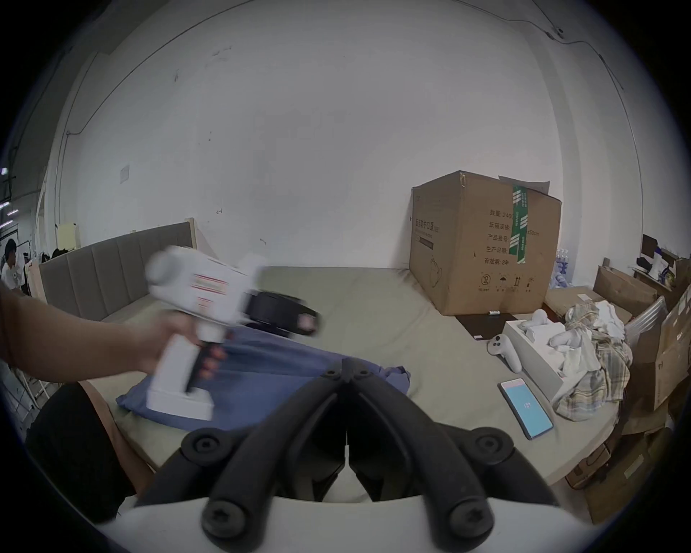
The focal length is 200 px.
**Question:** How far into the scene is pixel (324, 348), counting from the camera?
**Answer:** 505 mm.

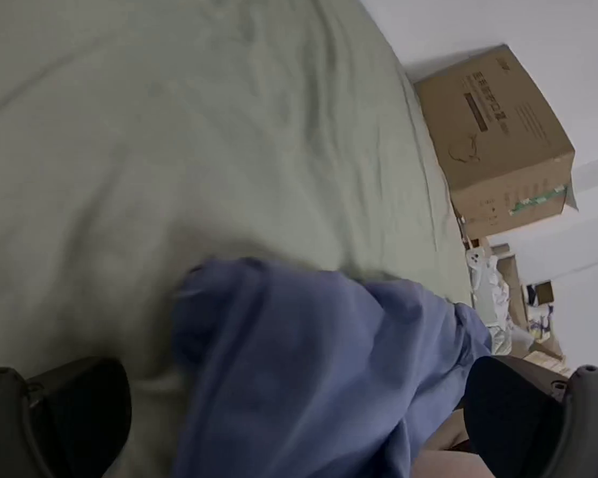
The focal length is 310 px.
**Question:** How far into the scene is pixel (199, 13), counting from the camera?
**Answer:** 147 mm.

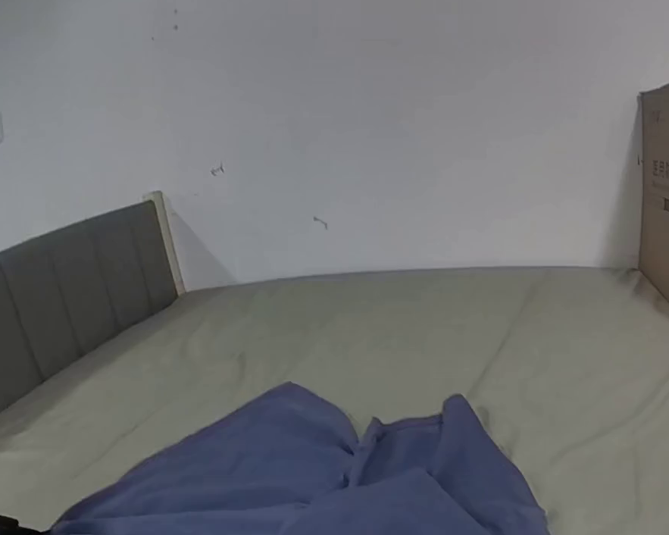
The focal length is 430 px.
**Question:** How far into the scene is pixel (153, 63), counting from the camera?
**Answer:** 1395 mm.

